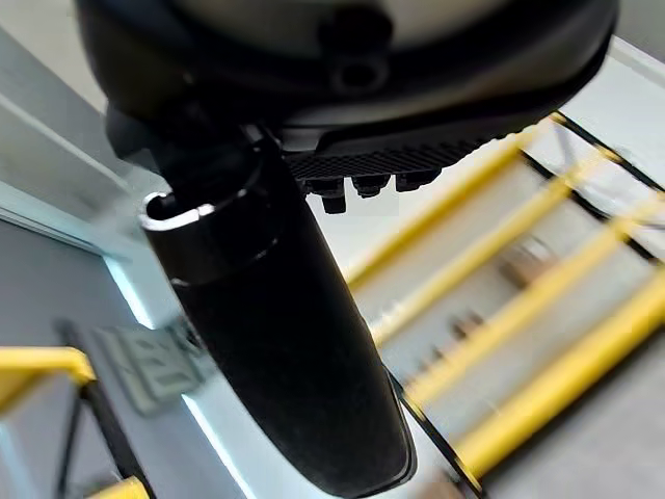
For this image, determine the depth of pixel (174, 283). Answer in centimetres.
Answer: The camera is 6.8 centimetres from pixel (174, 283).
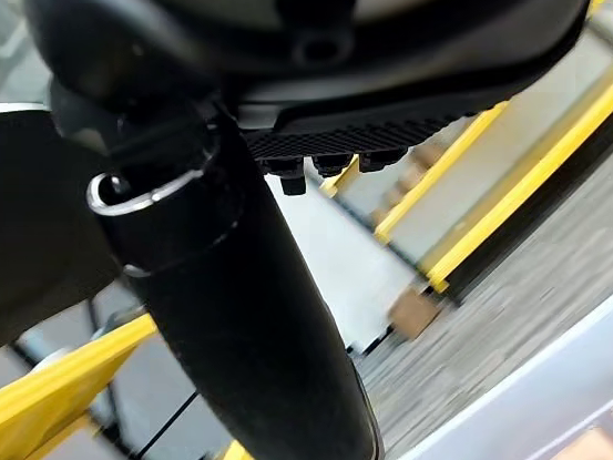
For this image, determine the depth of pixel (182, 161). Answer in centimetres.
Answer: The camera is 6.0 centimetres from pixel (182, 161).
